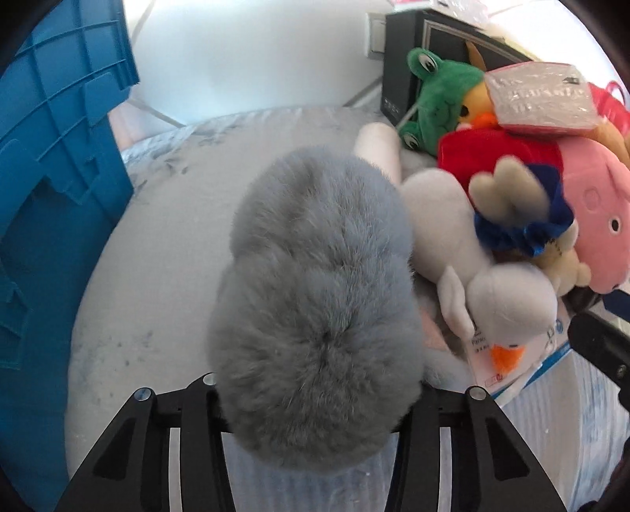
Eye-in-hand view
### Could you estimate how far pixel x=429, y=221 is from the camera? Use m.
The z-distance from the camera to pixel x=429, y=221 is 0.115 m.

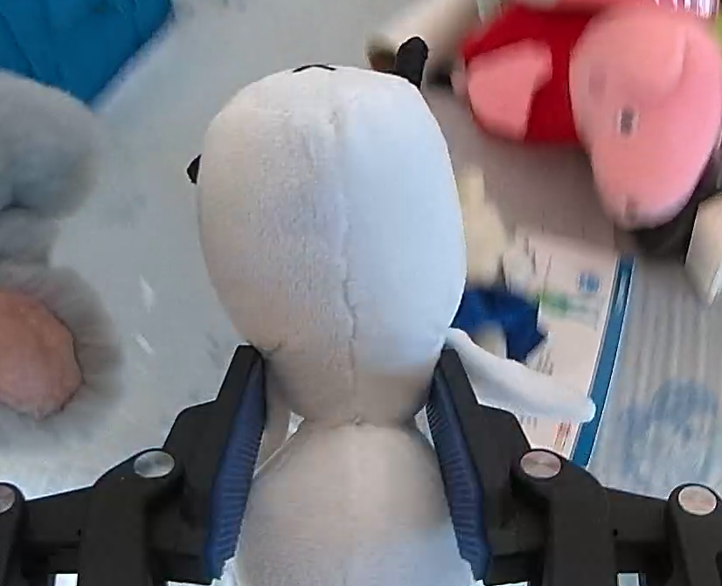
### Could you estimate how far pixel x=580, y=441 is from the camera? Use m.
The z-distance from the camera to pixel x=580, y=441 is 0.236 m.

